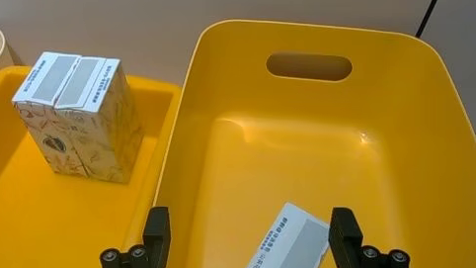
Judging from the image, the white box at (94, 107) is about 4 inches long.
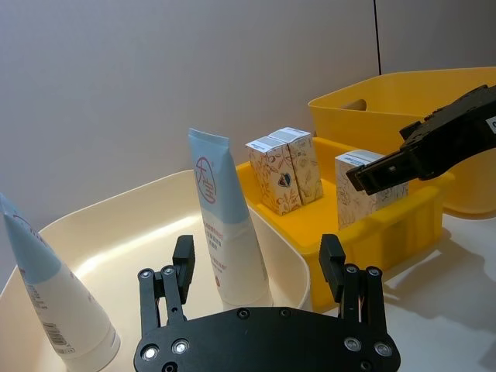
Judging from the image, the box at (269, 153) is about 4 inches long.
